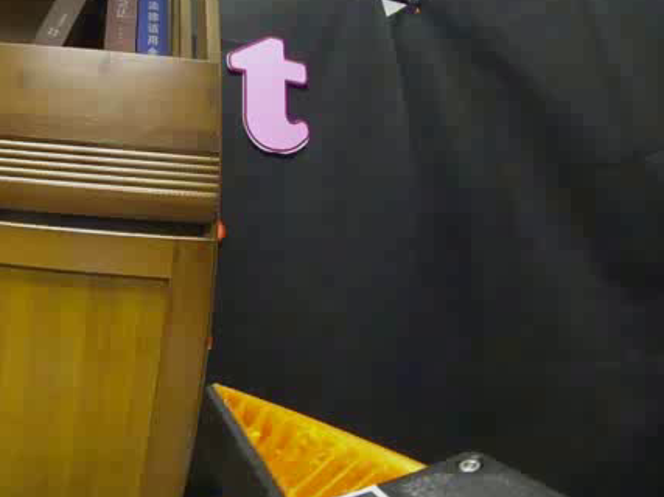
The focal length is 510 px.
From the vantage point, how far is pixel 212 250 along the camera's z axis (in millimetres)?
368

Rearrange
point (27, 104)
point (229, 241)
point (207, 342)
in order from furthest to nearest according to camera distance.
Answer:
1. point (229, 241)
2. point (207, 342)
3. point (27, 104)

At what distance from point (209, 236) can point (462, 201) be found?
874 mm

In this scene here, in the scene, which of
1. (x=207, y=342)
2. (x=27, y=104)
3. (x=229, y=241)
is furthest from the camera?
(x=229, y=241)

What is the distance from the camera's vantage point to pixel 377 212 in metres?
1.150

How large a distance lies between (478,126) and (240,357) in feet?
2.517

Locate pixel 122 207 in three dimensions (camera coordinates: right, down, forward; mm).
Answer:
(-148, -32, 329)

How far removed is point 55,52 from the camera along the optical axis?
12.09 inches

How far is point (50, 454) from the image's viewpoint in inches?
12.28

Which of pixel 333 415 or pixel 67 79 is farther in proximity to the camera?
pixel 333 415

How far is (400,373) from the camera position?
3.823ft

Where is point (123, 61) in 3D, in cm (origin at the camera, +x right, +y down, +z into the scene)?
(-15.5, -16.7, 33.7)

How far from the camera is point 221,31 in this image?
0.993 metres

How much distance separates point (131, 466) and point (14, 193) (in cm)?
26.2

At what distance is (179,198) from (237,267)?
0.641 m

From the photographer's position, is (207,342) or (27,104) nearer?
(27,104)

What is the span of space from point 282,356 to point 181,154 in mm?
752

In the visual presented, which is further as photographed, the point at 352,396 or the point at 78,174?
the point at 352,396

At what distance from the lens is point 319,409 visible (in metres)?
1.071

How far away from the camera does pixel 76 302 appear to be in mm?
319

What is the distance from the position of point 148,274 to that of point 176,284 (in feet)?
0.077

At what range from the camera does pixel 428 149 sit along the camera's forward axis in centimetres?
123.1

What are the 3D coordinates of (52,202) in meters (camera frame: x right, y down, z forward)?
(-0.191, -0.033, 0.302)
